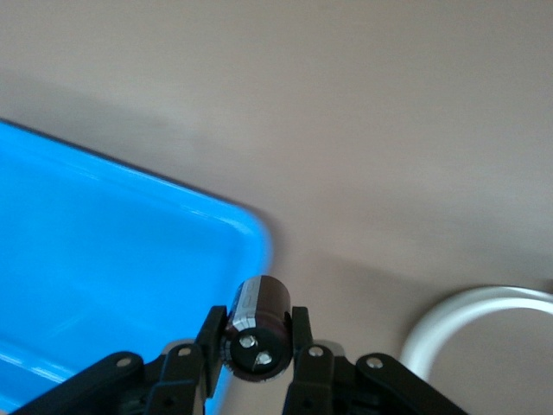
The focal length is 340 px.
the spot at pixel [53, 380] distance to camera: 33.9 centimetres.
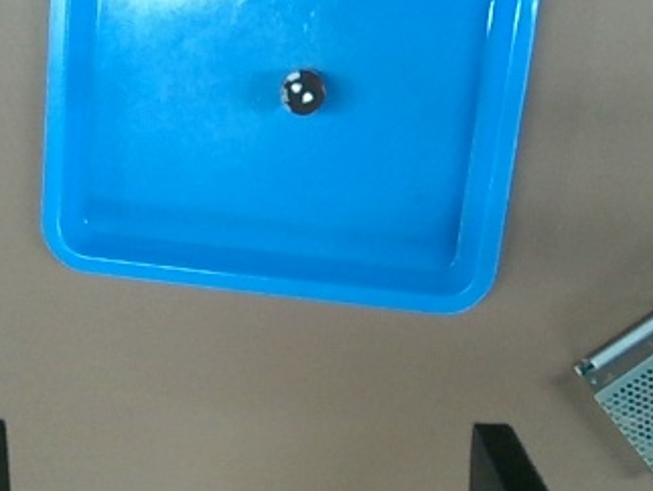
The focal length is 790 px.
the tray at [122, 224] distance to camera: 59.7 centimetres.
